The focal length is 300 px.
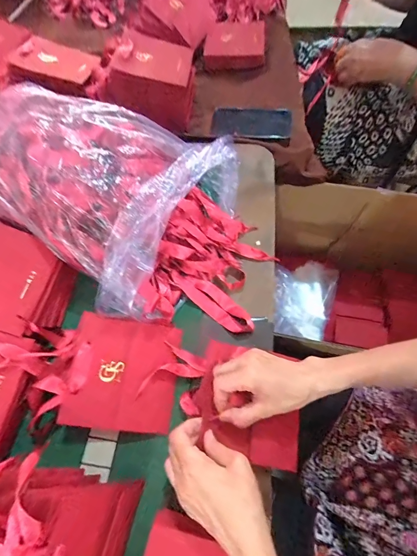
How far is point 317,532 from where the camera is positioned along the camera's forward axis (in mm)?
398

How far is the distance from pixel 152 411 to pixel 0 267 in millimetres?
286

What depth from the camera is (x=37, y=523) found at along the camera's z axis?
254 millimetres

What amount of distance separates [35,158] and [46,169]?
22 millimetres

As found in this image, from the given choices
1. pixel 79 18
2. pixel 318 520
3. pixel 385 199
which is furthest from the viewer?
pixel 79 18

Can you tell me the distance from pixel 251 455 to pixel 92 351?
9.64 inches

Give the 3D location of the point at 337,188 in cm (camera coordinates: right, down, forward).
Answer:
(28.8, -19.9, 66.4)

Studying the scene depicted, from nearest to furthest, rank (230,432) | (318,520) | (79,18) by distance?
(230,432) → (318,520) → (79,18)

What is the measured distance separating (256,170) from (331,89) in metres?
0.327

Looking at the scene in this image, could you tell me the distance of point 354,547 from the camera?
1.255 feet

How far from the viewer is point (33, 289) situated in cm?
42.1

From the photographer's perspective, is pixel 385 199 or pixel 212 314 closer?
pixel 212 314

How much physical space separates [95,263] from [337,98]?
672mm

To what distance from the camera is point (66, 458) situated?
386mm

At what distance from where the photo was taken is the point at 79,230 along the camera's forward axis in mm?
404

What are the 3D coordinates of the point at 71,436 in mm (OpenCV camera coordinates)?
(-184, 214, 401)

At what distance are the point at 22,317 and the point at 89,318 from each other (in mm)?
84

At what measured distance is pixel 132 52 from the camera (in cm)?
56.6

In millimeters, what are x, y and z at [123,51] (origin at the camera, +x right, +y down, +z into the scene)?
(-159, -425, 560)

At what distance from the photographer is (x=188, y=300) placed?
1.530 feet

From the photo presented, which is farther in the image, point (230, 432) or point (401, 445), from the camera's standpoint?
point (401, 445)

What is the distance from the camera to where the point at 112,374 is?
0.403 metres

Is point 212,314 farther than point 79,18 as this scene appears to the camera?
No
